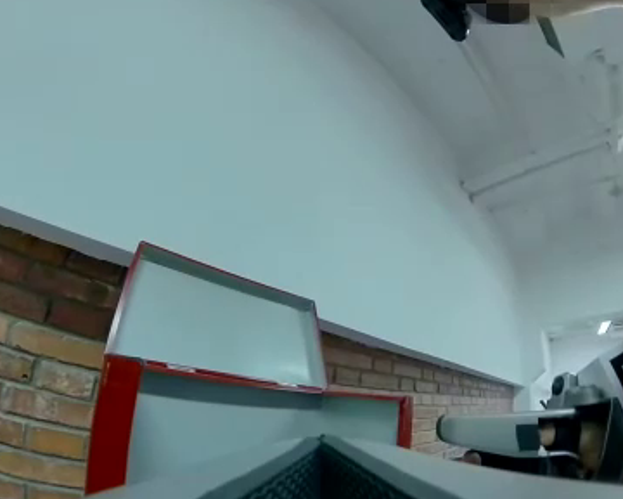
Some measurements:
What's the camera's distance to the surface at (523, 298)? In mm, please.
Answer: 2728 mm.
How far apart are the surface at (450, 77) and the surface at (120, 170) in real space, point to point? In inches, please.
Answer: 76.4 in.
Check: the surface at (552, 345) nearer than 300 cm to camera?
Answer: No.
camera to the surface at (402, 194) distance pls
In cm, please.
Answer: 111.1 cm.
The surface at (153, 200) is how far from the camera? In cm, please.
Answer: 45.5 cm.
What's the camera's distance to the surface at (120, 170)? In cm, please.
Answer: 43.1 cm.
